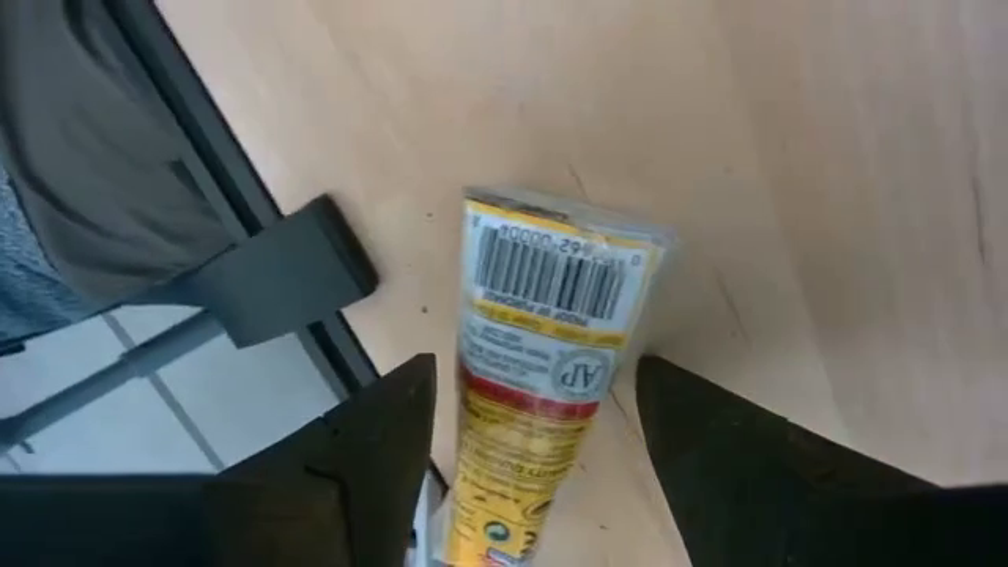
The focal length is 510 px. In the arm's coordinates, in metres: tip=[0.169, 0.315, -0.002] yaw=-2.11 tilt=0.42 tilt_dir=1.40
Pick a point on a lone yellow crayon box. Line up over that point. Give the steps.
Lone yellow crayon box: at (544, 339)
Spot straight below the gripper: (549, 372)
Offset right in the image ≈ 0.002 m
Offset up in the image ≈ 0.016 m
Image right, in the arm's axes = (cos(yaw), sin(yaw)) = (cos(-2.11), sin(-2.11)) = (-0.513, -0.858)
Image up, in the arm's axes = (-sin(yaw), cos(yaw)) = (0.858, -0.513)
Move = offset right · image right + offset up · image up = 0.002 · (-0.513, -0.858) + 0.016 · (0.858, -0.513) = (0.013, -0.010) m
Goal = tip + move = (0.169, 0.315) + (0.013, -0.010) = (0.182, 0.305) m
Distance to move = √(0.013² + (-0.010)²) = 0.016 m
Lined up before the move (within 0.02 m)? 0.016 < 0.02, so yes
